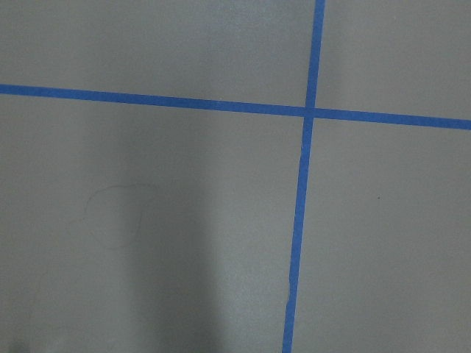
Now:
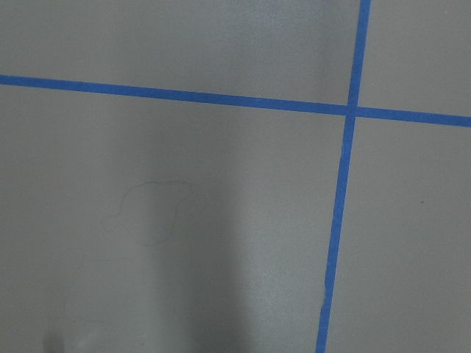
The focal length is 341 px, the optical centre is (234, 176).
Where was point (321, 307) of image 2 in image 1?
[286, 303]
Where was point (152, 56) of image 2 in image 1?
[114, 61]
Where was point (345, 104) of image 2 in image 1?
[303, 105]
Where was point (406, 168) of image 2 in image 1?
[363, 166]
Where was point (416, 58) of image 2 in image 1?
[368, 61]
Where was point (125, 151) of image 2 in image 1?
[89, 155]
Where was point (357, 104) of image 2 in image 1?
[314, 106]
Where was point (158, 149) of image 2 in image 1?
[122, 153]
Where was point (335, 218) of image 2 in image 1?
[297, 215]
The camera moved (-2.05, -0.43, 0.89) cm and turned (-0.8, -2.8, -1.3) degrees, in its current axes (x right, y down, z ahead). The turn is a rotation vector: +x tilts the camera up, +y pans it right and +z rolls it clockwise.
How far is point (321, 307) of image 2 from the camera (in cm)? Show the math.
Same point in image 1: (286, 303)
Lens distortion: small
Without the rotation = (286, 303) rotated by (0.8, 2.8, 1.3) degrees = (300, 300)
Shift in x = 300 − 321 = -21 px
Pixels from centre = 300 − 234 = 66 px
Depth = (focal length × move right − pixels from centre × move ahead) ÷ shift = (341 × (-2.05) − 66 × 0.89) ÷ (-21) = (-699.05 − 58.74) ÷ (-21) = -757.79 ÷ (-21) = 36.1 cm
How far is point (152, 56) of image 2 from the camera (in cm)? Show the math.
Same point in image 1: (114, 61)
Lens distortion: small
Without the rotation = (114, 61) rotated by (0.8, 2.8, 1.3) degrees = (135, 55)
Shift in x = 135 − 152 = -17 px
Pixels from centre = 135 − 234 = -99 px
Depth = (focal length × move right − pixels from centre × move ahead) ÷ shift = (341 × (-2.05) − (-99) × 0.89) ÷ (-17) = (-699.05 − (-88.11)) ÷ (-17) = -610.94 ÷ (-17) = 35.9 cm
